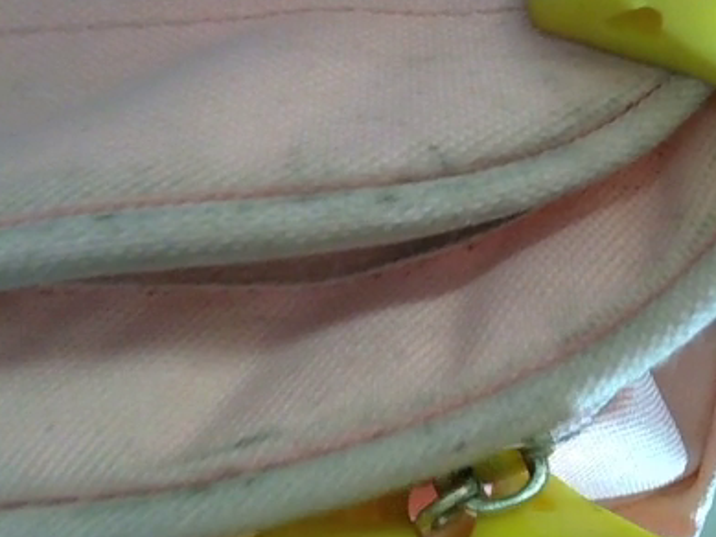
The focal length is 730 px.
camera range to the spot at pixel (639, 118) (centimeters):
6.9
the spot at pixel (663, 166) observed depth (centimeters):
7.3
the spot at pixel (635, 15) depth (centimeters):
6.6
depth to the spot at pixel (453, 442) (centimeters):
6.7
